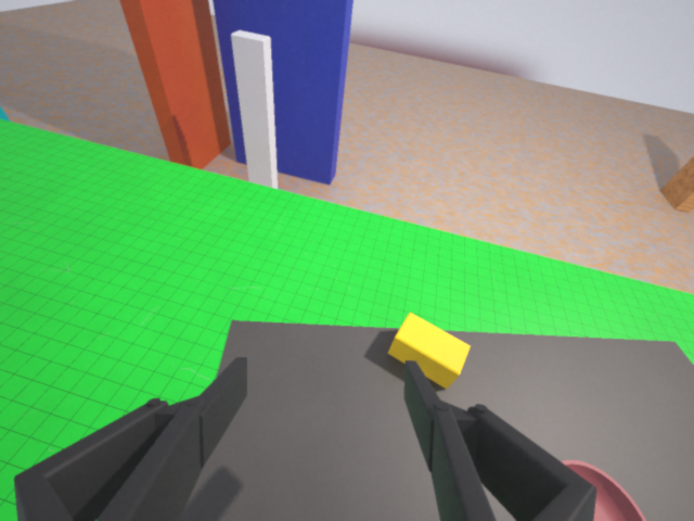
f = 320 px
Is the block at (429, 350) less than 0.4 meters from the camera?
yes
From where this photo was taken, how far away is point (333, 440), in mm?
roughly 271 millimeters
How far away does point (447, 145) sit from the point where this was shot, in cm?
roughly 230.8 centimeters
